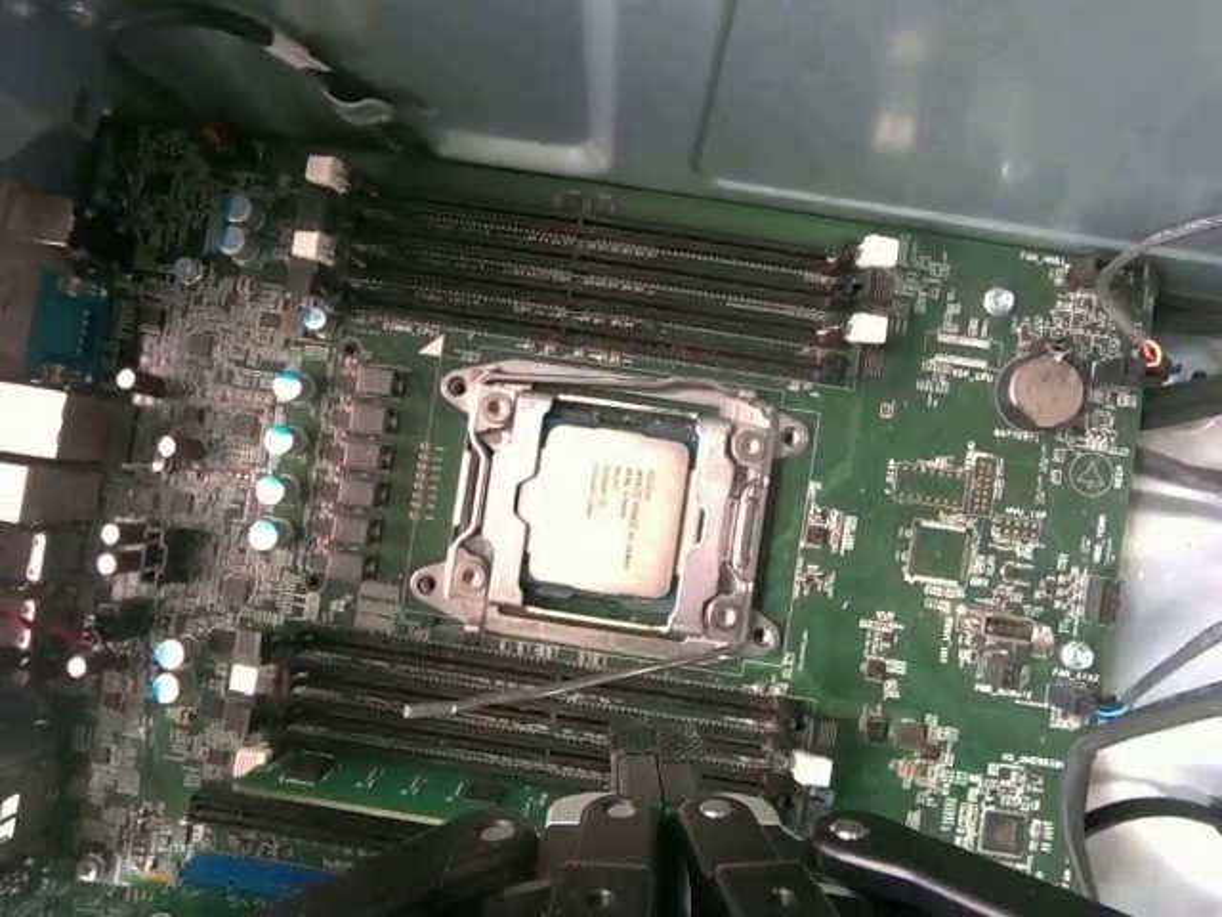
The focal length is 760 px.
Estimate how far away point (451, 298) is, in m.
0.215
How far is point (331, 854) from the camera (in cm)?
21.0
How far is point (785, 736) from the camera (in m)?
0.201
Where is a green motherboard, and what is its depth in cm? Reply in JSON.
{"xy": [936, 593], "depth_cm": 21.2}
